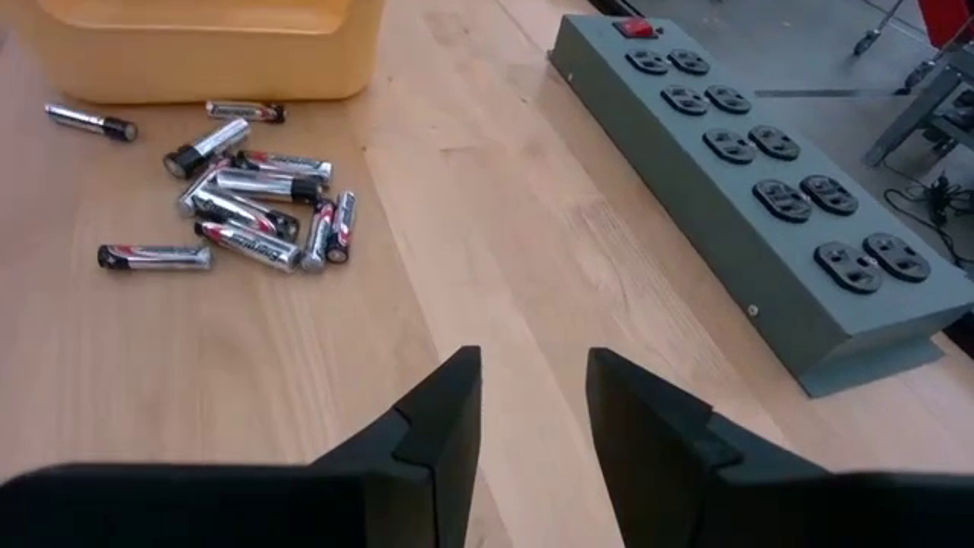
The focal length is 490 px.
* **required lateral move for the yellow tray at (127, 50):** Left.
* **fingers to the small battery at (268, 250) forward along the gripper's axis:** 4.6 inches.
* **TCP to the slim dark battery at (340, 238) along tool axis:** 5.3 inches.
